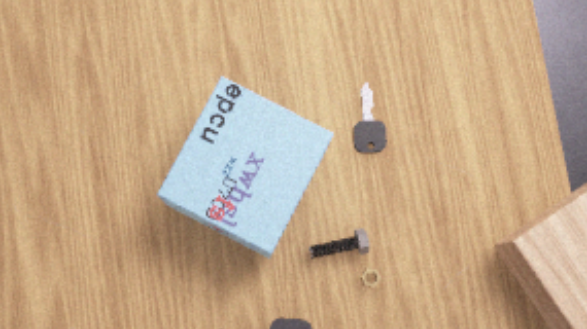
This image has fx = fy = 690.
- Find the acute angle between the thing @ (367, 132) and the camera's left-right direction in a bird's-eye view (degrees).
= 87
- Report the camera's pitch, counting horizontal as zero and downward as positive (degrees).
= 79
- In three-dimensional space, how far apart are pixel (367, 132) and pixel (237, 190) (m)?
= 0.090
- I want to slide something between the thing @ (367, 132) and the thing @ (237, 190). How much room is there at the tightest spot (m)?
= 0.016
